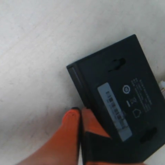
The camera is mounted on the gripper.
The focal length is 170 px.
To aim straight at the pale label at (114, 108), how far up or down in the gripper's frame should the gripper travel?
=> Up: 0.014 m
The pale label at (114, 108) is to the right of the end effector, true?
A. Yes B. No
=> A. Yes
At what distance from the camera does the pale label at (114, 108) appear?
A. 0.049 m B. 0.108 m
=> B. 0.108 m
